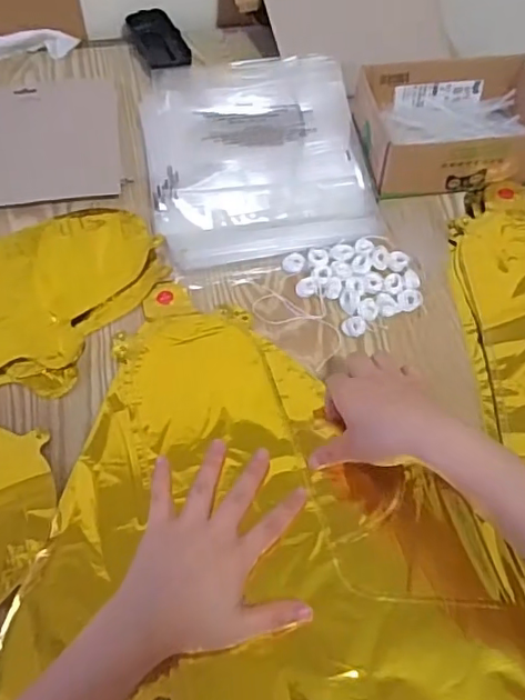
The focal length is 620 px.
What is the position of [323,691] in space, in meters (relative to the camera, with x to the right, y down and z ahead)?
(0.040, 0.222, 0.406)

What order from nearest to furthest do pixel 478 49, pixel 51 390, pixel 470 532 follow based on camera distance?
pixel 470 532 → pixel 51 390 → pixel 478 49

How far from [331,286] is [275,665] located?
1.029 feet

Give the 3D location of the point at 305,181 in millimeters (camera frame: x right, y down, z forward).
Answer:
(44, -172, 633)

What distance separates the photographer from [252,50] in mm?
762

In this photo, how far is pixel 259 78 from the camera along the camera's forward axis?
0.714m

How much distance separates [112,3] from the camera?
2.432ft

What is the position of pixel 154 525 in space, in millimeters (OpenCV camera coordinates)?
(-76, 124, 444)

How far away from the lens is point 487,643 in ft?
1.390

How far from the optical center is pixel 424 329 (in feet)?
1.827

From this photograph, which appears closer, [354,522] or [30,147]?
[354,522]

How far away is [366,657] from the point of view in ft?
1.365

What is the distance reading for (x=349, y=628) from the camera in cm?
42.4

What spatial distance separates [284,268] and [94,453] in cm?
24.1

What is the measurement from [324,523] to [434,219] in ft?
1.087

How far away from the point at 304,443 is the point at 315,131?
35.8cm

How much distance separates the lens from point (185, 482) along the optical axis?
482 mm

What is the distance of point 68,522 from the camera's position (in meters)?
0.455

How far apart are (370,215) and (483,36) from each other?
502 mm

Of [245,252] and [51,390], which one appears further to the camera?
[245,252]

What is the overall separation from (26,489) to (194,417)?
0.137 m

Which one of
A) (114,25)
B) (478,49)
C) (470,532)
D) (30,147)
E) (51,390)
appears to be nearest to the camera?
(470,532)

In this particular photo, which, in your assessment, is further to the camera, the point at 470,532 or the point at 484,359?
the point at 484,359
